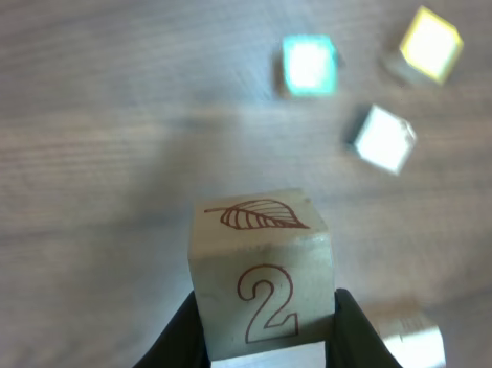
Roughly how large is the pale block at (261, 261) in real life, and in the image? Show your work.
Actual size ~ 3.9 cm
Edge pixels: (249, 196), (277, 348)
Apparent size = sqrt((277 - 249)**2 + (348 - 196)**2) = 155 px
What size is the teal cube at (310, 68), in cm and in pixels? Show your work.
Actual size ~ 3.4 cm
Edge pixels: (310, 36), (310, 95)
Apparent size = 95 - 36 = 59 px
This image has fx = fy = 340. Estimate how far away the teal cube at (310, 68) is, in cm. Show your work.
Depth = focal length * actual size / apparent size = 340 * 3.4 / 59 = 19.6 cm
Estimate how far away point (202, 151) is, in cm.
23.7
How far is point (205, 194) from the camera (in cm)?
24.4
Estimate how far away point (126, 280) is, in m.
0.250
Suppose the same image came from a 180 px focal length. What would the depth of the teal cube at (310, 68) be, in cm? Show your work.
Depth = focal length * actual size / apparent size = 180 * 3.4 / 59 = 10.4 cm
